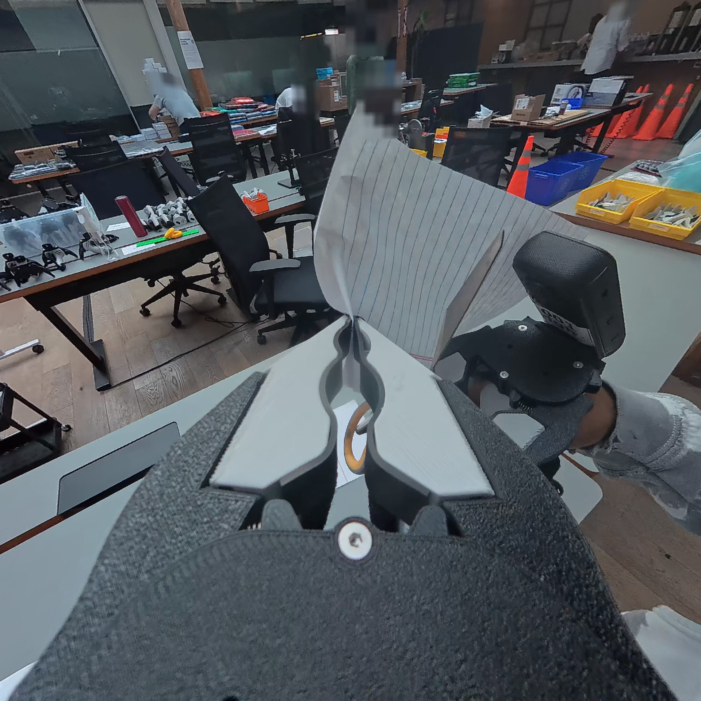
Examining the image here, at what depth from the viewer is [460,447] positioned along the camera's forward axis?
73 mm

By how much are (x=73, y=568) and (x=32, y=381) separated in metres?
2.174

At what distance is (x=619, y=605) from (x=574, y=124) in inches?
168.93

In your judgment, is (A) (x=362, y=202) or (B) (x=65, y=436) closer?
(A) (x=362, y=202)

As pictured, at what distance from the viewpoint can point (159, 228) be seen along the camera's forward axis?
173.2 centimetres

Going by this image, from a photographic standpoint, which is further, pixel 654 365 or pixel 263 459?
pixel 654 365

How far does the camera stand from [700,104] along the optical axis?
4619 millimetres

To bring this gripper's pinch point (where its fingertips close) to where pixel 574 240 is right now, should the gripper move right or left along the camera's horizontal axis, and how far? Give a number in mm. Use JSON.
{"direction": "right", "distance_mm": 110}

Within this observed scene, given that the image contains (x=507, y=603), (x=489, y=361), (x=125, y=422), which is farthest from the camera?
(x=125, y=422)

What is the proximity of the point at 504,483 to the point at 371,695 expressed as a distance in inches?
1.76

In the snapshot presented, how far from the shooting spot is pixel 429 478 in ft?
0.216

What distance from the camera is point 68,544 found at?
57.6 centimetres

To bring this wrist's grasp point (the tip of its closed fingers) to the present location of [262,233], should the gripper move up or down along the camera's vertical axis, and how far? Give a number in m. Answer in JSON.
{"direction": "up", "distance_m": 0.684}

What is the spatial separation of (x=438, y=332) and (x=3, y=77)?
8276mm

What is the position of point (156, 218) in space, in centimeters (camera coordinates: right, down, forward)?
(-113.5, -77.3, 172.3)

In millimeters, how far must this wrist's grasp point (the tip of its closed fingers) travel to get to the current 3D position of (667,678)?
376

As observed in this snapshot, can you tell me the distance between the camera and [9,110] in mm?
4806

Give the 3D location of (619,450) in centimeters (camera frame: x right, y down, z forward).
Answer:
(21.1, 7.9, 23.1)

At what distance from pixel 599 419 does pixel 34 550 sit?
3.078ft

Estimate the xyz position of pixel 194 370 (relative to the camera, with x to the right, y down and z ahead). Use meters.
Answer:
(-1.033, 0.129, 1.946)

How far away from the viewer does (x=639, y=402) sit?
22.9 cm

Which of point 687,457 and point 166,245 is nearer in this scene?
point 687,457

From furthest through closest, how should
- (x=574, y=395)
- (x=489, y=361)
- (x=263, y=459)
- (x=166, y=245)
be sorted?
(x=166, y=245) > (x=489, y=361) > (x=574, y=395) > (x=263, y=459)

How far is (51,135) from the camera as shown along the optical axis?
420.7 centimetres

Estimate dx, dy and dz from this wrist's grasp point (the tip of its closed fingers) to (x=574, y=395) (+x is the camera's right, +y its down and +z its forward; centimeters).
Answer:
(13.7, 4.2, 2.7)

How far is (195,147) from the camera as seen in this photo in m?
3.081

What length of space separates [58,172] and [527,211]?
4189mm
